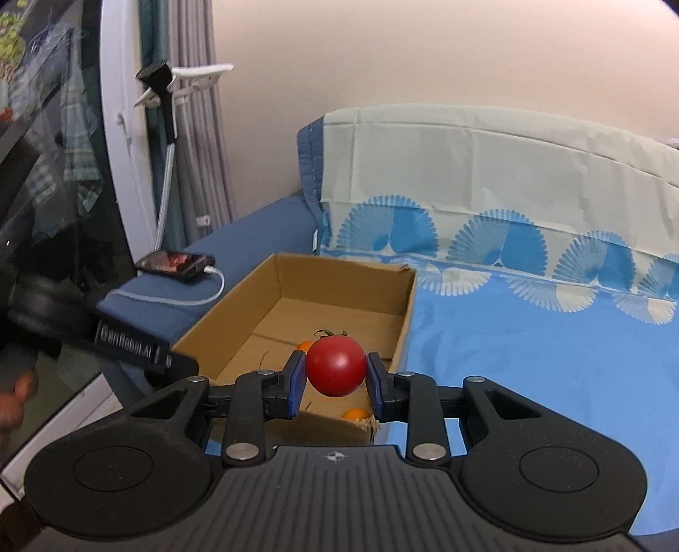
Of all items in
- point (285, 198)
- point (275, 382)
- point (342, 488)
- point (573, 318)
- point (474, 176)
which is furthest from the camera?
point (285, 198)

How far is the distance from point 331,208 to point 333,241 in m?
0.091

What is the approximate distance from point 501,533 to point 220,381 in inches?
18.99

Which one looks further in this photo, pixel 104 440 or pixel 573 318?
pixel 573 318

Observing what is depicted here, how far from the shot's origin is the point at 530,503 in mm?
37

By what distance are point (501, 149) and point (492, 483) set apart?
0.792 metres

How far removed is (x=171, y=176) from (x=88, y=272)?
0.979 metres

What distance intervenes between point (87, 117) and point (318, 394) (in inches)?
60.07

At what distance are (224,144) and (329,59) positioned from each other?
514 mm

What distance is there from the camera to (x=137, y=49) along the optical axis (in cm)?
74.5

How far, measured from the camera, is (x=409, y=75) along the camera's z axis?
2.511ft

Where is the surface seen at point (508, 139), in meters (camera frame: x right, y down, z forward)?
(0.415, -0.352, 0.629)

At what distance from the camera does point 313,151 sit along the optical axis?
0.818 meters

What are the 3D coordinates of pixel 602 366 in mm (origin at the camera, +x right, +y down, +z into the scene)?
(492, 151, 418)

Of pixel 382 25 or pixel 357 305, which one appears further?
pixel 382 25

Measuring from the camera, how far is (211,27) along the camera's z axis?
0.834 metres

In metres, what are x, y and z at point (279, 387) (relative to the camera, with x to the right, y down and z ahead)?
(-0.019, 0.034, 0.100)

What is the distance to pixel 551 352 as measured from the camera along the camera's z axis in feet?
1.574

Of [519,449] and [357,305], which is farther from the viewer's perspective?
[357,305]

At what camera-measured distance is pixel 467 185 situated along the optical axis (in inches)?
27.61

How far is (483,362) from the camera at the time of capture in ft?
1.605

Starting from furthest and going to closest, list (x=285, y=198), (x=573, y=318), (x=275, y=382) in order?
(x=285, y=198) → (x=573, y=318) → (x=275, y=382)

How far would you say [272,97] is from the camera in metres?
0.947
